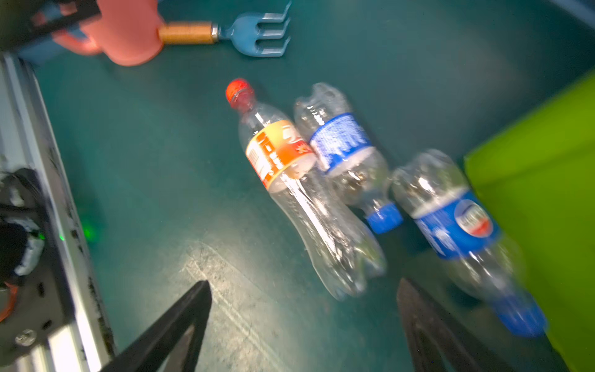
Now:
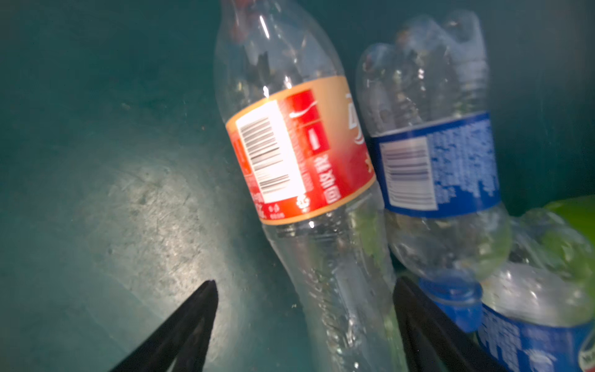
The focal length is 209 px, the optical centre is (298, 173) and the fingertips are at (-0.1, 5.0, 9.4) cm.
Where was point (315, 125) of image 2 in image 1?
[267, 143]
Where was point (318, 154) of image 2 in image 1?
[271, 152]
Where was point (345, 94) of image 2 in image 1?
[281, 126]
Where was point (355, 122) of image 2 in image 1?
[291, 135]
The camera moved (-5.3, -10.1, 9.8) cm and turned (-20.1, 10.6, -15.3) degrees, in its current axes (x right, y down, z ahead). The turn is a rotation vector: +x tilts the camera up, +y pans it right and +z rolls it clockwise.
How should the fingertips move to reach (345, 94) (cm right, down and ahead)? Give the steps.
Match in image 1: (281, 126)
Lens distortion: small
Without the rotation = (281, 126) rotated by (20.1, -10.6, 15.3) degrees = (262, 27)
Shift in x = 262 - 345 = -83 px
Pixels from centre = 262 - 298 = -36 px
Depth = (focal length * move right - pixels from centre * move ahead) / shift = (209 * (-5.3) - (-36) * 9.8) / (-83) = (-1107.7 - (-352.8)) / (-83) = -754.9 / (-83) = 9.1 cm
Right of the camera: about 2.0 cm
Down from the camera: about -3.2 cm
Offset = (right, down, depth) - fingertips = (2.0, -3.2, 9.1) - (-0.1, 5.0, 9.4) = (2.1, -8.2, -0.3) cm
Between the fingers? no
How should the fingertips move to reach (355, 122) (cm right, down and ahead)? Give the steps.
Match in image 1: (291, 135)
Lens distortion: small
Without the rotation = (291, 135) rotated by (20.1, -10.6, 15.3) degrees = (271, 43)
Shift in x = 271 - 355 = -84 px
Pixels from centre = 271 - 298 = -27 px
Depth = (focal length * move right - pixels from centre * move ahead) / shift = (209 * (-5.3) - (-27) * 9.8) / (-84) = (-1107.7 - (-264.6)) / (-84) = -843.1 / (-84) = 10.0 cm
Right of the camera: about 2.8 cm
Down from the camera: about -2.3 cm
Offset = (right, down, depth) - fingertips = (2.8, -2.3, 10.0) - (-0.1, 5.0, 9.4) = (2.9, -7.3, 0.6) cm
Between the fingers? no
